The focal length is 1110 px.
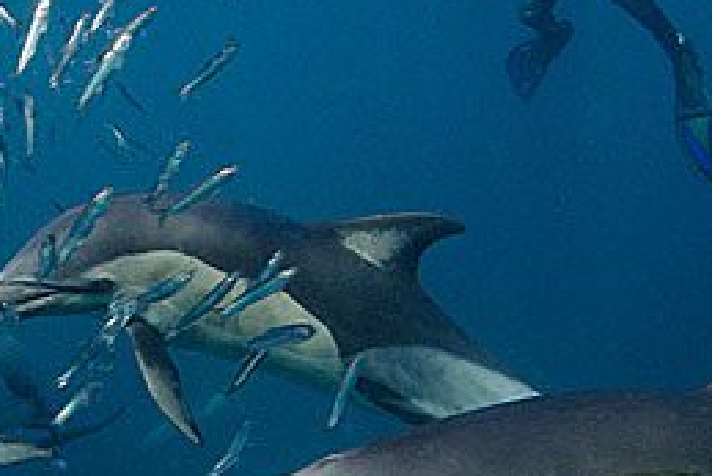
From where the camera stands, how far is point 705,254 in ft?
84.9

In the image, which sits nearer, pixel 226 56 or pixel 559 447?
pixel 559 447

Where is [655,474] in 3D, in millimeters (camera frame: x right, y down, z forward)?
(1006, 805, 3870)

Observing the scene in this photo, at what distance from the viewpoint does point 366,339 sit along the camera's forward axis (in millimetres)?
5654

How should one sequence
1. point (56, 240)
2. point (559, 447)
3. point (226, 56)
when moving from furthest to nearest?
point (226, 56) > point (56, 240) > point (559, 447)

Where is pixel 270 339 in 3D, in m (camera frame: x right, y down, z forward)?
(-0.42, 0.50, 5.44)

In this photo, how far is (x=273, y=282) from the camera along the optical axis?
5204 mm

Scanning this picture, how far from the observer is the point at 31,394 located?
7849 mm

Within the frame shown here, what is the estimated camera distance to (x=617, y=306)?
23.0 meters

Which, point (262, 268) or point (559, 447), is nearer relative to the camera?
point (559, 447)

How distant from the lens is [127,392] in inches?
640

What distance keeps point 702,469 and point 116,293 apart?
2954 millimetres

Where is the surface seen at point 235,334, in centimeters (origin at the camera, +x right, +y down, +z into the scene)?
(-64, 51, 578)

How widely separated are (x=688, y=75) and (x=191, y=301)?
9469 millimetres

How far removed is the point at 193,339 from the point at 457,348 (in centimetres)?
143

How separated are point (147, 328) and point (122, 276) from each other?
0.31 metres

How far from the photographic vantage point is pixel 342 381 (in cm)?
579

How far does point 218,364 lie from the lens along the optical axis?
610 inches

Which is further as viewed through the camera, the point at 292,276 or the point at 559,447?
the point at 292,276

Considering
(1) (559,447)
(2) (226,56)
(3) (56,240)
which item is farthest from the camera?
(2) (226,56)

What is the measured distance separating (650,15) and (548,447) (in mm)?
11585

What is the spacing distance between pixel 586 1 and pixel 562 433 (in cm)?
7234

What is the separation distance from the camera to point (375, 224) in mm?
5747
